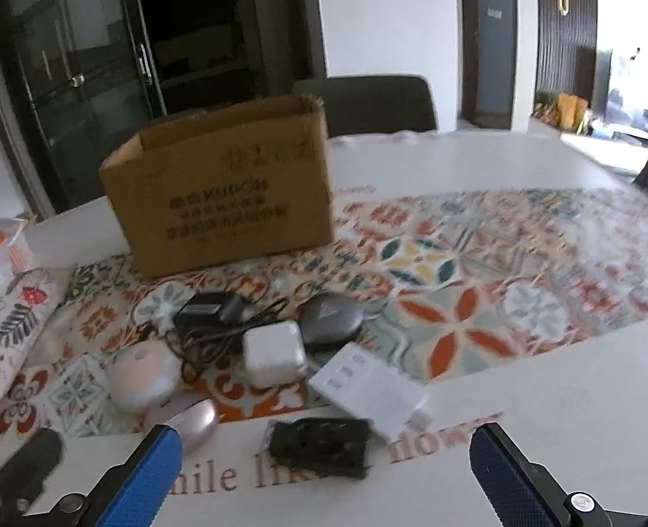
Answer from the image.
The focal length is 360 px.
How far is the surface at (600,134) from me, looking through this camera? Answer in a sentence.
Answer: It's roughly 203.3 centimeters from the lens.
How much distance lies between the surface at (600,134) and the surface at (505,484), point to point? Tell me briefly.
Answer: About 308.8 centimeters apart.
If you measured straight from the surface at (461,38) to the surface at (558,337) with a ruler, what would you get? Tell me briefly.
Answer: Roughly 379.3 centimeters.
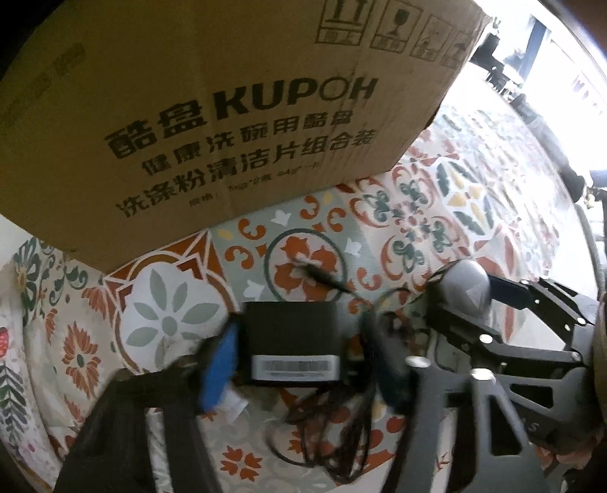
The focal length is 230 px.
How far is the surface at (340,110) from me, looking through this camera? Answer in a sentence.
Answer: It's roughly 8.7 centimeters from the lens.
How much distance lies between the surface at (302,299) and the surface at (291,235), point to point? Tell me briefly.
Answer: About 4.1 centimeters apart.
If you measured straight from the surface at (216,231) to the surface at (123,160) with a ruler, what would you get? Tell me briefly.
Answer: Roughly 8.5 centimeters.
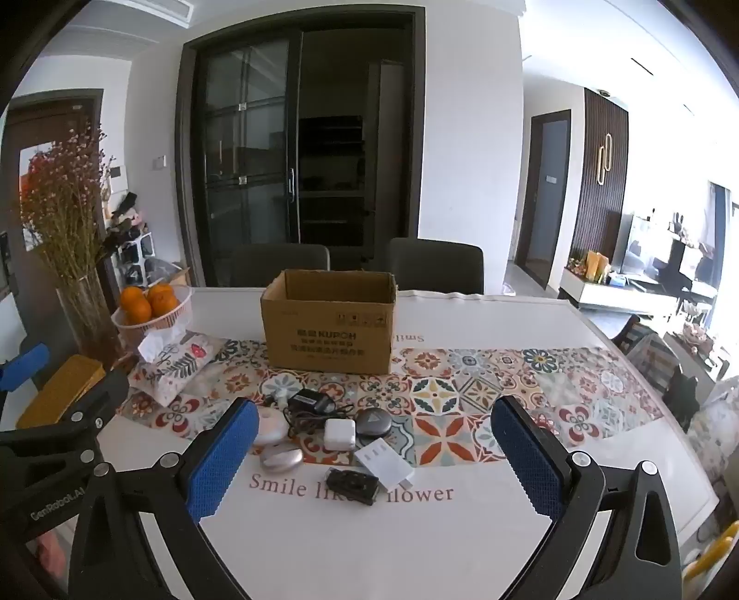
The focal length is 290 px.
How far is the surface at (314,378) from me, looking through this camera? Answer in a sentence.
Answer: It's roughly 52.1 centimeters from the lens.
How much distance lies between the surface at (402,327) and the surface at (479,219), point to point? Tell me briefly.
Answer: About 118.4 centimeters apart.
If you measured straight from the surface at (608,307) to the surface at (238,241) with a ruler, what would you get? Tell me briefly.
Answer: Roughly 337.6 centimeters.
